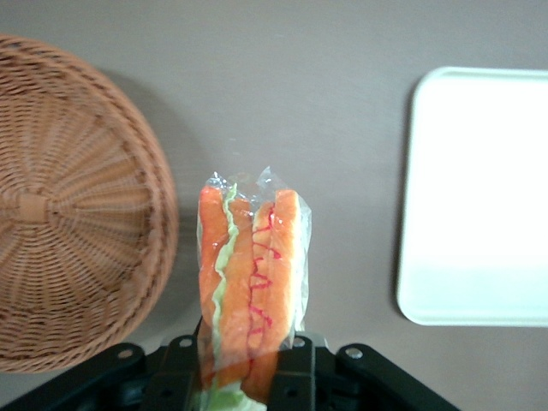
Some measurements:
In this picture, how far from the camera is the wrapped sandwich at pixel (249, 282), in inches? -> 5 in
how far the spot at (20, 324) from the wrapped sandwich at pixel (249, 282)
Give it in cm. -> 33 cm
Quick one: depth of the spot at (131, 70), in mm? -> 321 mm
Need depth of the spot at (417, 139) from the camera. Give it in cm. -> 34 cm
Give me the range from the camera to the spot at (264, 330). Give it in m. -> 0.11 m
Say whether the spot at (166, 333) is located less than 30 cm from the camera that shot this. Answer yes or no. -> No
